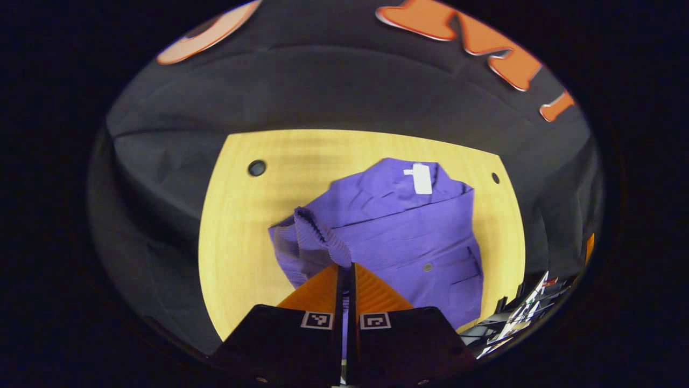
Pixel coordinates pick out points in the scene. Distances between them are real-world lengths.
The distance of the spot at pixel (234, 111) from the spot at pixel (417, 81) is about 45.4 cm.
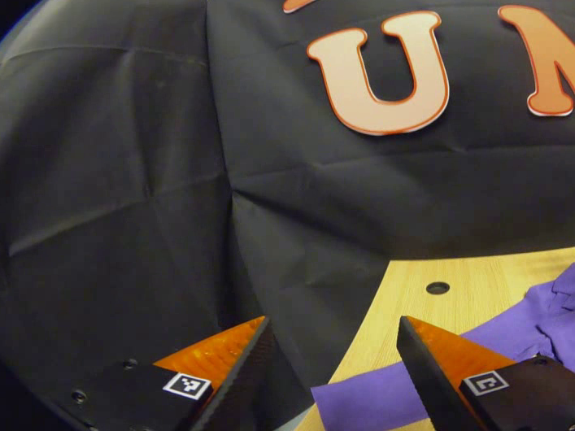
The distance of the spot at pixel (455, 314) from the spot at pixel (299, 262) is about 47.5 cm.
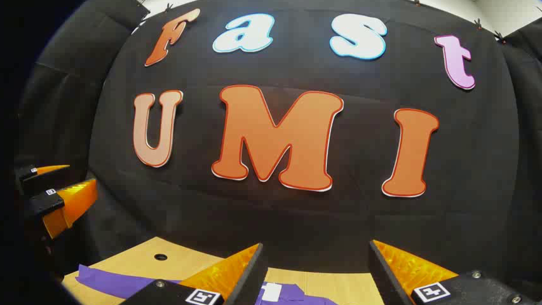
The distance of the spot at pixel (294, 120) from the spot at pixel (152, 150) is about 52.8 cm.
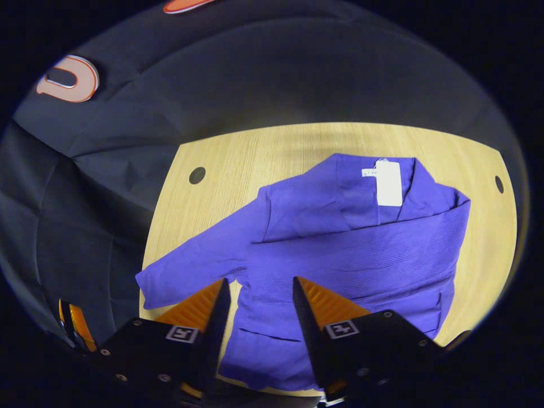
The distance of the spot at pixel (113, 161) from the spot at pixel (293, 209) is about 62.7 cm.
